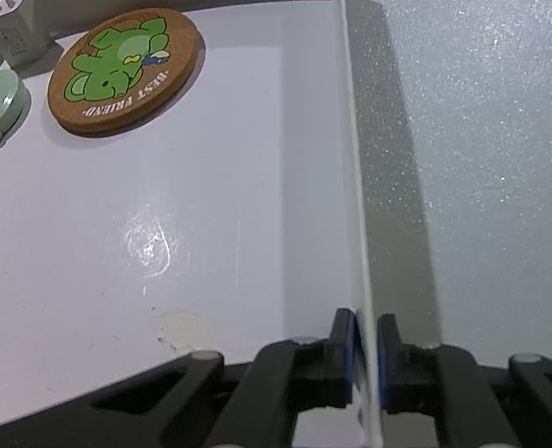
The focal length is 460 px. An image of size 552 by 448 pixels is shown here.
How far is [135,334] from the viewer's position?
0.180 metres

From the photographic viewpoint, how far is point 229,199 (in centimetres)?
20.2

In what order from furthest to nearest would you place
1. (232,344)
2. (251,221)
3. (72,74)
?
1. (72,74)
2. (251,221)
3. (232,344)

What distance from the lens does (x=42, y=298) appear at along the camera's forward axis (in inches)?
7.64

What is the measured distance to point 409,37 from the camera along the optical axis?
237 millimetres

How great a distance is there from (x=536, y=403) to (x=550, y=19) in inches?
10.45

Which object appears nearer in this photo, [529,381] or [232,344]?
[529,381]

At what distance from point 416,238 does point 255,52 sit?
0.450 ft

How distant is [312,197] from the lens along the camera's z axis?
0.196 metres

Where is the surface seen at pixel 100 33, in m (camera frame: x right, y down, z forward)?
(-0.117, -0.118, 0.264)

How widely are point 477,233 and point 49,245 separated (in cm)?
19.6

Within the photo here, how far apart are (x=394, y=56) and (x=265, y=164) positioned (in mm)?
95

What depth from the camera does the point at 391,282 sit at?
0.175 meters

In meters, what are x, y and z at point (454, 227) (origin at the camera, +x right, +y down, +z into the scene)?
(0.074, 0.001, 0.181)

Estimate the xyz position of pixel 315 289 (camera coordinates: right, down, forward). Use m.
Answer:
(0.015, 0.025, 0.178)

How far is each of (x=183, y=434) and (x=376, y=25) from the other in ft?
0.789

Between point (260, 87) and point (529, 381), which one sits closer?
point (529, 381)

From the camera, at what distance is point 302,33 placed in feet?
0.808

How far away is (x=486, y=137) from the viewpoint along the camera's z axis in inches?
7.82

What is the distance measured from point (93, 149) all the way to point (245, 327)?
0.417ft

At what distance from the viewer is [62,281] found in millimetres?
197

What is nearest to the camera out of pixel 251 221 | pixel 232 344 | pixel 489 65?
pixel 232 344

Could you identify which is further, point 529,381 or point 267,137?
point 267,137
